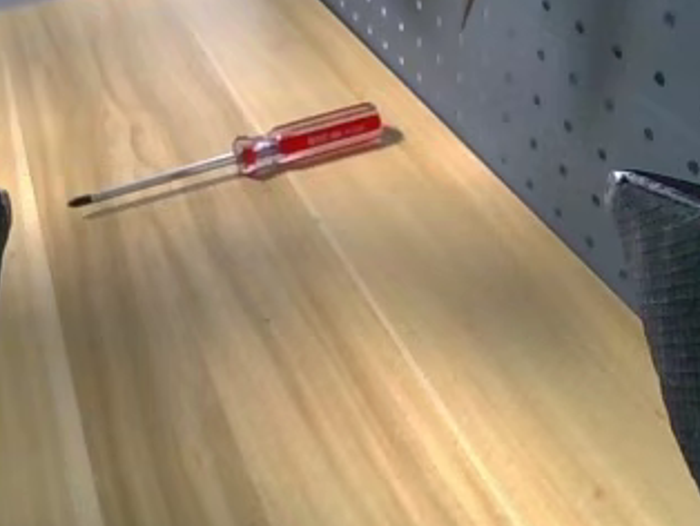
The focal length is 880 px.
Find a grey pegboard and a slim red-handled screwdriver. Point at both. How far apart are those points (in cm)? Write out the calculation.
Grey pegboard: at (667, 25), depth ≈ 30.0 cm
Slim red-handled screwdriver: at (355, 125), depth ≈ 48.4 cm
Gap in the image plane ≈ 8.6 cm
Depth gap = 48.4 - 30.0 = 18.4 cm
Straight-line distance = √(gap in the image plane² + depth gap²) = √(8.6² + 18.4²) = 20.3 cm
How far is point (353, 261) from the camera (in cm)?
40.2
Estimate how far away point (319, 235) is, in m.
0.421
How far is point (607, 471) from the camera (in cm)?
29.8
